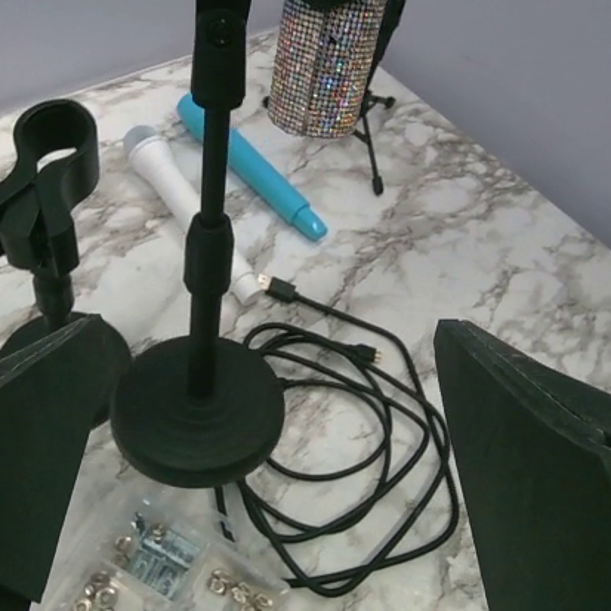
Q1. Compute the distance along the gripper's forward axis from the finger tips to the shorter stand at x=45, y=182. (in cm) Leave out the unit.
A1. 14

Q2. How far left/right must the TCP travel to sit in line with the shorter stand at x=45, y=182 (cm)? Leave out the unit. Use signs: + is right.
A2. -13

